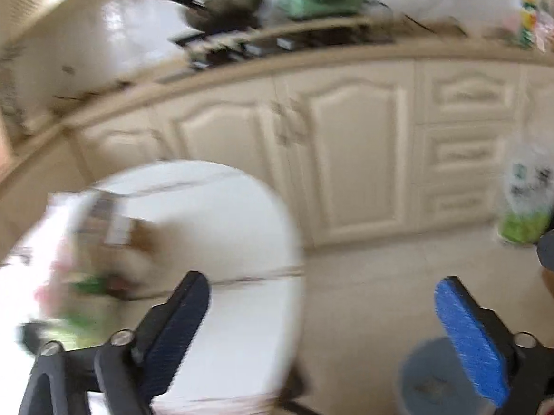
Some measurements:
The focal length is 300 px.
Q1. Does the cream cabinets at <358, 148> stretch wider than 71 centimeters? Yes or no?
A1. No.

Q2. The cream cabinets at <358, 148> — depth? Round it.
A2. Somewhere near 93 centimeters.

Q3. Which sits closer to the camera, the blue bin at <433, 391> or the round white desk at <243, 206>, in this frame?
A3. I'd say the round white desk.

